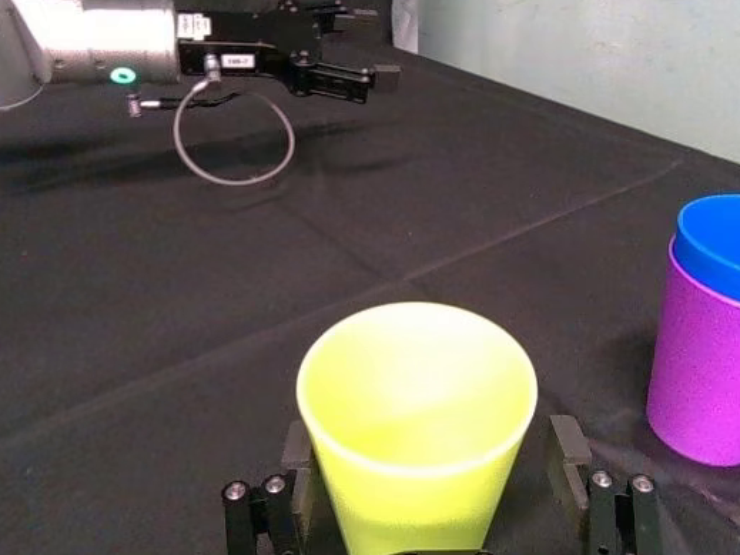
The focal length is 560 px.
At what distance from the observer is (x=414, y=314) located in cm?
17.7

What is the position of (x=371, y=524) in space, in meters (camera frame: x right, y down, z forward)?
(0.000, 0.064, 0.147)

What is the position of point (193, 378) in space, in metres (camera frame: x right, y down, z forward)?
(-0.083, 0.047, 0.269)

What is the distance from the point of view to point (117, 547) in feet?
0.661

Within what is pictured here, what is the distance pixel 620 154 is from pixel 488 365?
0.385 m

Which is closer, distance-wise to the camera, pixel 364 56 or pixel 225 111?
pixel 225 111

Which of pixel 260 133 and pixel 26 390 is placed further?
pixel 260 133

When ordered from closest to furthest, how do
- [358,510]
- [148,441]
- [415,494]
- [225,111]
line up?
[415,494]
[358,510]
[148,441]
[225,111]

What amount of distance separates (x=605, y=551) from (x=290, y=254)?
10.16 inches

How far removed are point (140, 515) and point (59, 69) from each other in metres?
0.287

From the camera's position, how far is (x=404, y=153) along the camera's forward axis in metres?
0.489

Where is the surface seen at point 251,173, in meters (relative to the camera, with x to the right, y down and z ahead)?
(-0.095, -0.085, 0.458)

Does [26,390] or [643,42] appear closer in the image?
[26,390]

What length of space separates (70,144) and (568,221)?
44.1cm

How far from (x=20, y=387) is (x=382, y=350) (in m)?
0.190

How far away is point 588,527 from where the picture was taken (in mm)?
143

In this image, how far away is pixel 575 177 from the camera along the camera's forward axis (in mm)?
443

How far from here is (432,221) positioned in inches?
15.27

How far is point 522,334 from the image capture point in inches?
11.30

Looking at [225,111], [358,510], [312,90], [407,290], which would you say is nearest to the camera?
[358,510]

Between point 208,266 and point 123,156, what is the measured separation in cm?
21.3

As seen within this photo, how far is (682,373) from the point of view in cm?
20.2

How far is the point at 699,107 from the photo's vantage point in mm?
723
